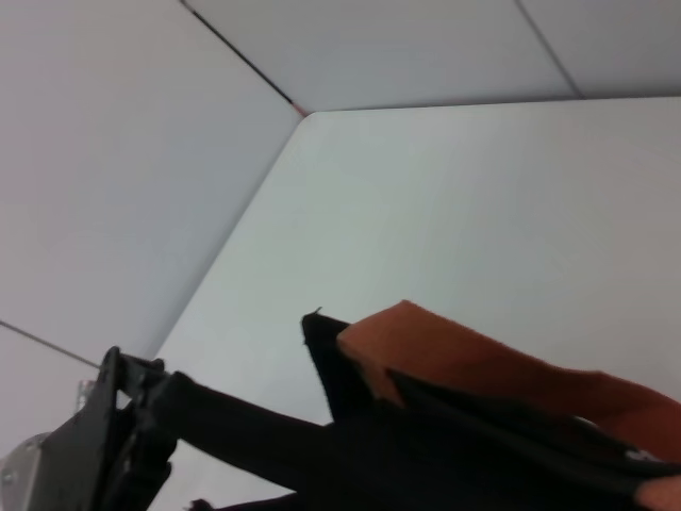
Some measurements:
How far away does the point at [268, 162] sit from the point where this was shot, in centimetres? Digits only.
84.6
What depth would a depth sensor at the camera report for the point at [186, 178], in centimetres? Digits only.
78.5
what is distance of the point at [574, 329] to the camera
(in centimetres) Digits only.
41.9
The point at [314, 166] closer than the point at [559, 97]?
No
